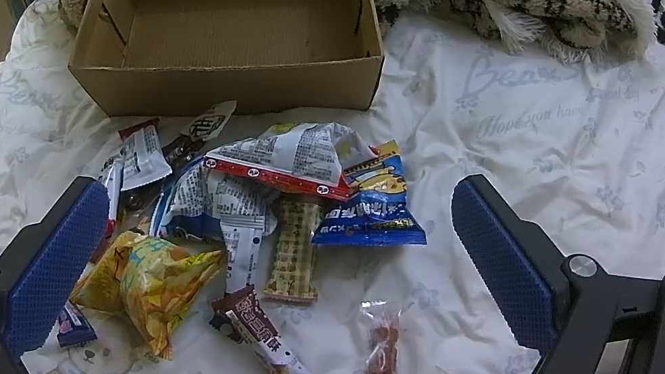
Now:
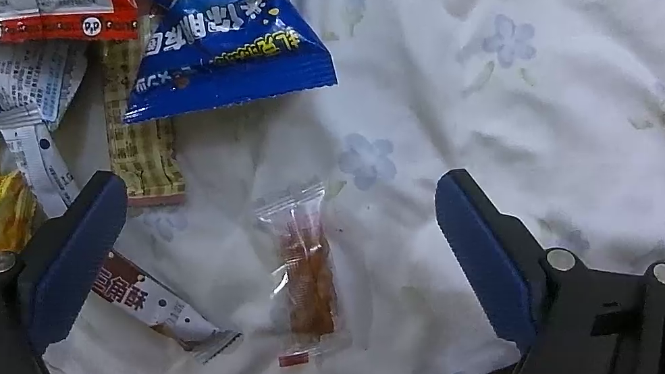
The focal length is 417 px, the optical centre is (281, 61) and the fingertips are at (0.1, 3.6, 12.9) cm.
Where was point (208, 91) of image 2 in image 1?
[363, 237]
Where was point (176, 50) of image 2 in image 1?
[349, 218]
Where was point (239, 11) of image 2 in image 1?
[386, 208]
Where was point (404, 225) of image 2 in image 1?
[439, 335]
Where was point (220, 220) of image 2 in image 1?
[332, 319]
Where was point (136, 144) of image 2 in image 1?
[295, 265]
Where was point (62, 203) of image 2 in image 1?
[246, 279]
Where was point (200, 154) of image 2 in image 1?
[328, 282]
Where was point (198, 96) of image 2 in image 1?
[358, 239]
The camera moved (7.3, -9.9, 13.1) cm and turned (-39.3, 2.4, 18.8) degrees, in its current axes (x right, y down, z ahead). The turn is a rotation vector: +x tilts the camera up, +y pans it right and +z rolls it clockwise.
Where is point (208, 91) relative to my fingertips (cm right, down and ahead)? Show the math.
Same point in image 1: (363, 237)
Lens distortion: too large to triangulate
Estimated depth ≈ 13.4 cm
Right of the camera = (x - centre x) · depth / focal length = (208 - 281) · 13.4 / 417 = -2.3 cm
Down from the camera = (y - centre y) · depth / focal length = (91 - 61) · 13.4 / 417 = 1.0 cm
From the fingertips = (right, down, depth) - fingertips = (-2.3, 1.0, 13.4) - (0.1, 3.6, 12.9) = (-2.4, -2.6, 0.5) cm
Between the fingers? no
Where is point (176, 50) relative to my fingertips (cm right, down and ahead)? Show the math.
Same point in image 1: (349, 218)
Lens distortion: too large to triangulate
Estimated depth ≈ 14.2 cm
Right of the camera = (x - centre x) · depth / focal length = (176 - 281) · 14.2 / 417 = -3.6 cm
Down from the camera = (y - centre y) · depth / focal length = (50 - 61) · 14.2 / 417 = -0.4 cm
From the fingertips = (right, down, depth) - fingertips = (-3.6, -0.4, 14.2) - (0.1, 3.6, 12.9) = (-3.7, -4.0, 1.3) cm
Between the fingers? no
